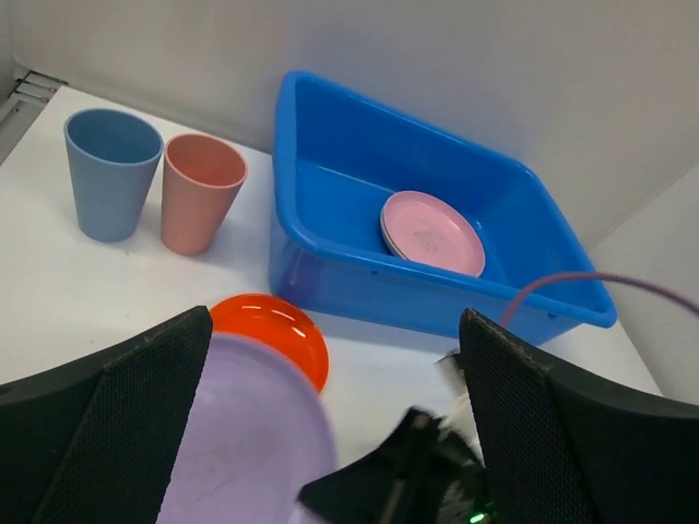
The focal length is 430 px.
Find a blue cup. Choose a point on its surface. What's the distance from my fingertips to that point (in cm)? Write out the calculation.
Where the fingertips would meet: at (332, 314), depth: about 14.9 cm
Blue cup: at (115, 147), depth: about 45.6 cm
Ahead = object depth - fingertip depth = 45.6 - 14.9 = 30.7 cm
Right of the fingertips: about -24.5 cm
Down from the fingertips: about -14.4 cm
Total distance = sqrt(ahead^2 + right^2 + down^2) = sqrt(30.7^2 + (-24.5)^2 + (-14.4)^2) = 41.8 cm
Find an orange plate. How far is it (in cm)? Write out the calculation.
Pixel: (260, 317)
Edge pixels: (224, 300), (328, 361)
Apparent size = sqrt((328 - 224)^2 + (361 - 300)^2) = 121 px
Physical size: about 13.7 cm
Distance = focal length * physical size / apparent size = 430 * 13.7 / 121 = 48.7 cm
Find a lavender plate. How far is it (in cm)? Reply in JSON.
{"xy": [258, 441], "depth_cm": 35.0}
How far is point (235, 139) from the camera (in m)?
0.738
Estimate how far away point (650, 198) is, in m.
0.933
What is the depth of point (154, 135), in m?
0.449
